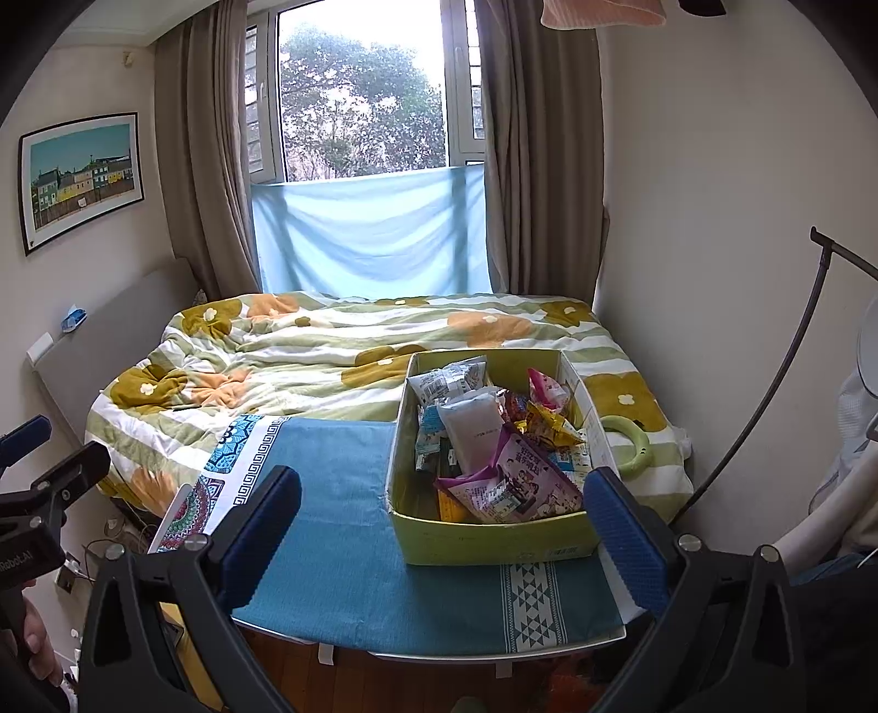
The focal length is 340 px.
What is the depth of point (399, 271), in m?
1.63
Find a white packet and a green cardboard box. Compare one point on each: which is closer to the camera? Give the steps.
White packet: at (473, 422), depth ≈ 36.5 cm
Green cardboard box: at (428, 541), depth ≈ 31.4 cm
Comparison: 31.4 < 36.5
Closer to the camera: green cardboard box
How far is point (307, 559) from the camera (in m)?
0.37
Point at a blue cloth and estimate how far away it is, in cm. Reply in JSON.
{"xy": [406, 233], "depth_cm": 153.0}
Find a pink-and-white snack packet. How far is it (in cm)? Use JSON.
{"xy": [519, 486], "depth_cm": 29.2}
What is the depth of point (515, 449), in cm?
30.3
